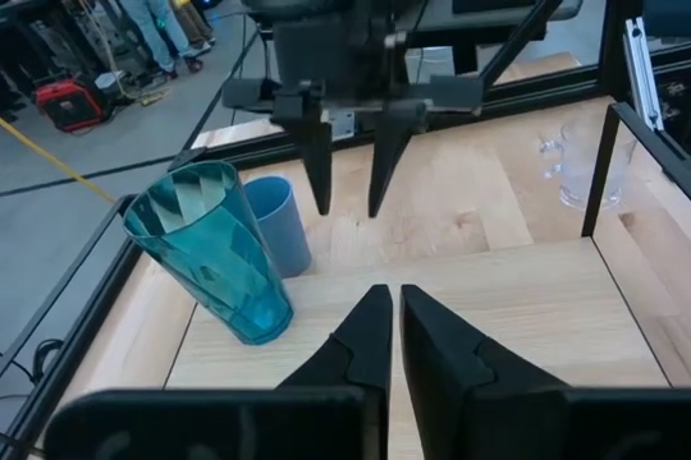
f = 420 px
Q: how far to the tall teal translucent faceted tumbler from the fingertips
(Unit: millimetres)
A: Around 216 mm, I'd say.
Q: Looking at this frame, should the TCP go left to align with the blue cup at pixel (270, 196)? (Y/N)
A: Y.
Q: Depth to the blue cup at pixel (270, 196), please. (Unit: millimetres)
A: It's 483 mm away.
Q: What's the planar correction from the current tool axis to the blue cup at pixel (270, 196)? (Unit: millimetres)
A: Go 113 mm left and 67 mm down.
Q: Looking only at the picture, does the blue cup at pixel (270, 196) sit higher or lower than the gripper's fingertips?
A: The blue cup at pixel (270, 196) is higher in the picture.
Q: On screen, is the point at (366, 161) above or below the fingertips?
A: In the 2D image, the point at (366, 161) is above the fingertips.
